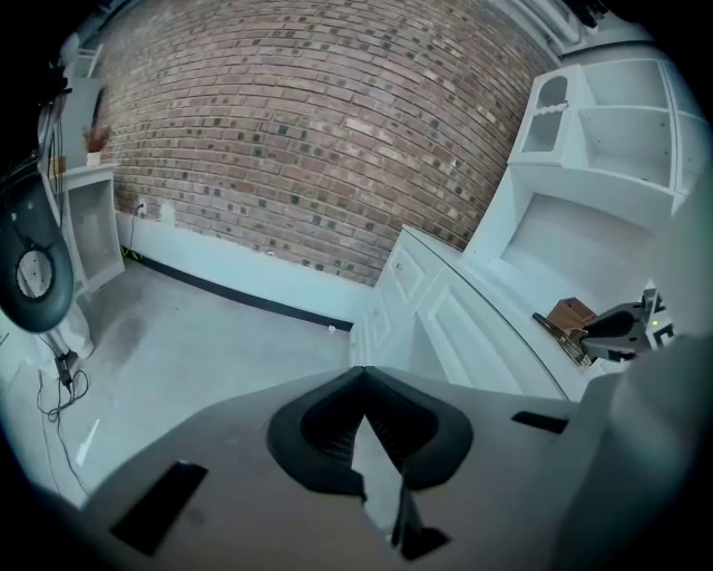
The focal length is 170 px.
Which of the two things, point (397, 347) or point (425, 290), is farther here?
point (397, 347)

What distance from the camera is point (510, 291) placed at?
1.345 feet

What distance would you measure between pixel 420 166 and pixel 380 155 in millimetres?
191

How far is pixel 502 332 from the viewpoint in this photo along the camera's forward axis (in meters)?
0.19

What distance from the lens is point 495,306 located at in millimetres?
219

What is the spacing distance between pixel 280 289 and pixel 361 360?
0.60 meters

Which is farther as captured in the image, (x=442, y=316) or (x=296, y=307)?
(x=296, y=307)

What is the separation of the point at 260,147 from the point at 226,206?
1.108 feet

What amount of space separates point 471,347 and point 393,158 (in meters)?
0.77

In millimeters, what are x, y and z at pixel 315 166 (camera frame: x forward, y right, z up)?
(638, -191, 517)

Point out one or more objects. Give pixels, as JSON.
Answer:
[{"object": "strip", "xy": [555, 332]}]

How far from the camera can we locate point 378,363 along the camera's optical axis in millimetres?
533

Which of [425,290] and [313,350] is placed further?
[313,350]

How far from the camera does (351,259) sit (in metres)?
0.88

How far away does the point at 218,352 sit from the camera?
63.0cm

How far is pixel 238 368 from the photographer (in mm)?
623

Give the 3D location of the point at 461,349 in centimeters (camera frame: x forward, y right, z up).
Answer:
(25.6, 17.8, -11.3)

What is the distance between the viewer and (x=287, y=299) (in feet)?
3.11
